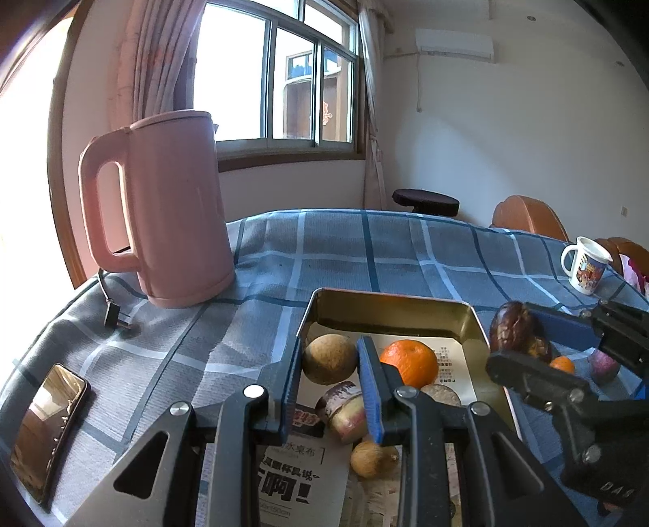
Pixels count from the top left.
<question>What's the depth to the round brown fruit near (329, 359)?
(a) 11 cm
(b) 5 cm
(c) 47 cm
(d) 22 cm</question>
<answer>(a) 11 cm</answer>
<question>Check whether the surface at (362, 358) lies at a greater depth than the pink kettle near (162, 211).
(a) Yes
(b) No</question>
<answer>(b) No</answer>
<question>Is the cut purple fruit near (343, 410) or the stool near (426, 201) the nearer one?
(a) the stool
(b) the cut purple fruit</question>
<answer>(b) the cut purple fruit</answer>
<question>For this image, is the camera closer to the gold tin tray near (390, 310) or not, when compared with the surface at (420, 88)?
(a) No
(b) Yes</question>
<answer>(b) Yes</answer>
